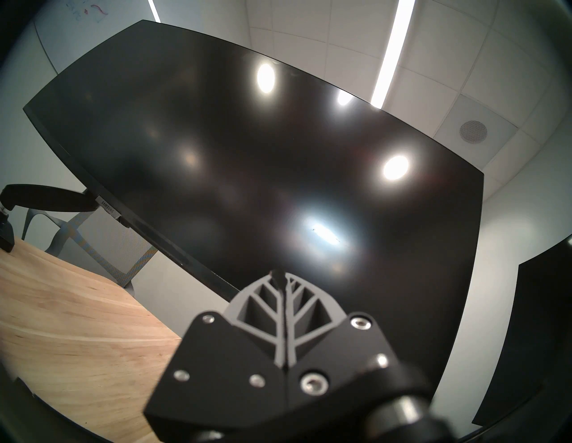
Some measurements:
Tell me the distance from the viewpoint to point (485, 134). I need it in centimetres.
157.9

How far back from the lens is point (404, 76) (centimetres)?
166.3

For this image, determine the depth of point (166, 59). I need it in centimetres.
33.6

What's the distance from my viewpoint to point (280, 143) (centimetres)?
27.8

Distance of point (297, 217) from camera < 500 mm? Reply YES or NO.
YES

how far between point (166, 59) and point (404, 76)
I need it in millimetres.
2041

